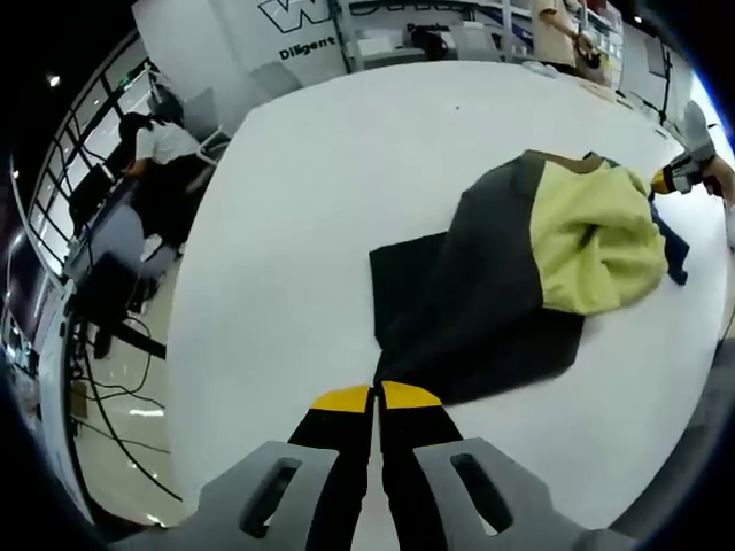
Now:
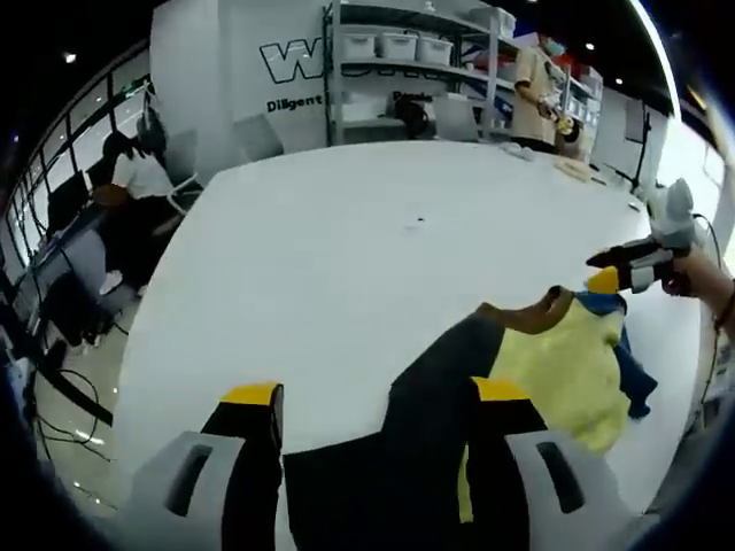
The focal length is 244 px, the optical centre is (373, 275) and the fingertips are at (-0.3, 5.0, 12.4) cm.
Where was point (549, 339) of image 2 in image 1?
[586, 180]
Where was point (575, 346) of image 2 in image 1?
[609, 193]
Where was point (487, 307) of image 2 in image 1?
[527, 153]
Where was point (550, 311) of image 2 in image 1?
[585, 161]
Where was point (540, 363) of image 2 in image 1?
[578, 199]
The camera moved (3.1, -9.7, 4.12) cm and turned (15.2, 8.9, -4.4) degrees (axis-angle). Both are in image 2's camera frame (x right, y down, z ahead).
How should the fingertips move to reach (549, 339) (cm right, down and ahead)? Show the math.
Match in image 1: (586, 180)
Lens distortion: too large to triangulate
Depth by eye ≈ 20.5 cm
Right of the camera ≈ 18.9 cm
Down from the camera ≈ 6.9 cm
From the fingertips = (right, down, depth) - fingertips = (18.9, 6.9, 20.5) - (-0.3, 5.0, 12.4) = (19.2, 1.9, 8.1) cm
Would closing now pinch that exact spot? no
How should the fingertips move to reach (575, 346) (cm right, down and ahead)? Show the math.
Match in image 1: (609, 193)
Lens distortion: too large to triangulate
Depth by eye ≈ 19.3 cm
Right of the camera ≈ 22.6 cm
Down from the camera ≈ 7.9 cm
From the fingertips = (right, down, depth) - fingertips = (22.6, 7.9, 19.3) - (-0.3, 5.0, 12.4) = (22.9, 2.9, 6.9) cm
Would closing now pinch that exact spot? no
